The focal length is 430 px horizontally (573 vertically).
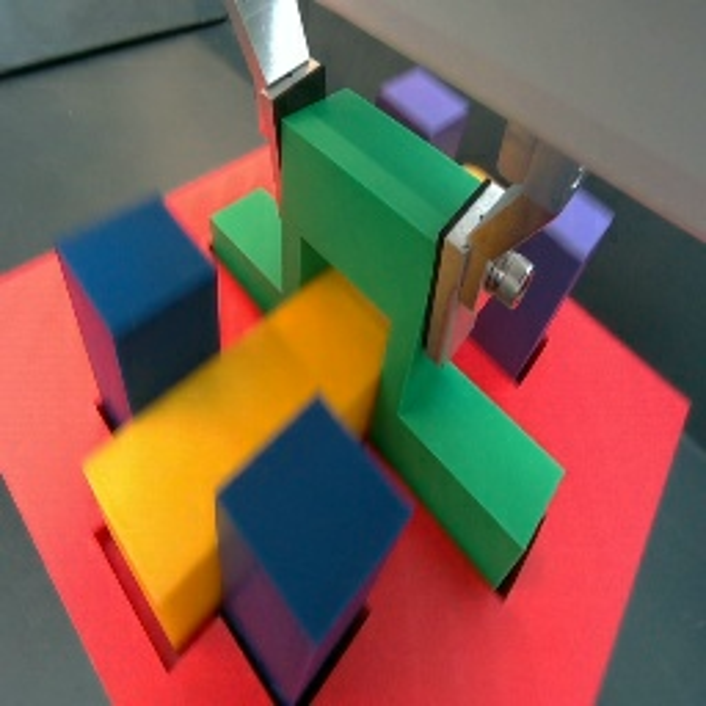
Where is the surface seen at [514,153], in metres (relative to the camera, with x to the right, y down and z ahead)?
(0.037, -0.033, 0.094)

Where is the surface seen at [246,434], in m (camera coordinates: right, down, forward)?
(-0.028, 0.017, 0.120)

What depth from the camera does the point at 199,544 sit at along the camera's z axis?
0.339ft

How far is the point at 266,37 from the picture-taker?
121 millimetres

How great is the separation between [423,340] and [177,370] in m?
0.073

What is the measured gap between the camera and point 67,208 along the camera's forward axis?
0.267 meters

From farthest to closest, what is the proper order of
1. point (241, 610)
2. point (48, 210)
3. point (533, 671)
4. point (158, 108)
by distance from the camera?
1. point (158, 108)
2. point (48, 210)
3. point (533, 671)
4. point (241, 610)

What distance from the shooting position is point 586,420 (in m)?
0.188

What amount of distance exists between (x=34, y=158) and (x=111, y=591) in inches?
10.20

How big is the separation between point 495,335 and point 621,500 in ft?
0.229

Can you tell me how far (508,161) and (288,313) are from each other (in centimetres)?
7.8

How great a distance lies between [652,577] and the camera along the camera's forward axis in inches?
8.61

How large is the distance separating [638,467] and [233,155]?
293 millimetres

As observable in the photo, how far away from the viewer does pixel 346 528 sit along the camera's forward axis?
0.283ft

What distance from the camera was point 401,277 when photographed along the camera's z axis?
116mm

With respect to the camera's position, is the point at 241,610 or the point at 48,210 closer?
the point at 241,610

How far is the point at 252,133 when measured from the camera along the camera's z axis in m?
0.342

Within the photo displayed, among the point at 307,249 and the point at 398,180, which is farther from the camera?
the point at 307,249

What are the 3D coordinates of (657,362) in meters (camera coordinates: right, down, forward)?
(0.197, 0.005, 0.269)

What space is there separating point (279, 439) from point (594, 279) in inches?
10.36

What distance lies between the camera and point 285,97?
0.411ft

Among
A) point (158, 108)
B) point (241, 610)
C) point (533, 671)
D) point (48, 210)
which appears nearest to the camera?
point (241, 610)

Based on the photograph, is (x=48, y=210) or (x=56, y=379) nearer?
(x=56, y=379)
